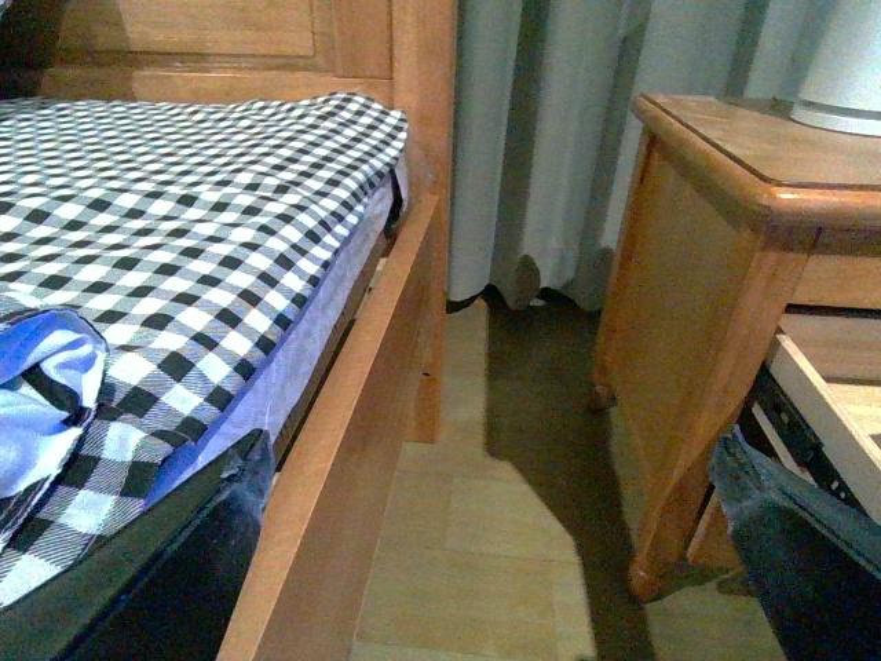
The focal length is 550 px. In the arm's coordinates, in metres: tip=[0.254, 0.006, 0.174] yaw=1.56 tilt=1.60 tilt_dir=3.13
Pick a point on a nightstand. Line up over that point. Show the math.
Nightstand: pixel (717, 276)
Spot straight below the gripper: (472, 610)
Offset right in the picture ≈ 0.228 m
Offset up in the picture ≈ 0.350 m
Picture right, in the arm's axes = (cos(yaw), sin(yaw)) = (cos(1.56), sin(1.56)) = (0.011, 1.000)
Picture up, in the arm's axes = (-sin(yaw), cos(yaw)) = (-1.000, 0.011)
Move = offset right × picture right + offset up × picture up = 0.228 × (0.011, 1.000) + 0.350 × (-1.000, 0.011) = (-0.347, 0.232) m
Target = tip + move = (0.254, 0.006) + (-0.347, 0.232) = (-0.093, 0.238) m
Length of the move = √((-0.347)² + 0.232²) = 0.417 m
Lined up already (within 0.02 m)? 0.417 ≥ 0.02, so no
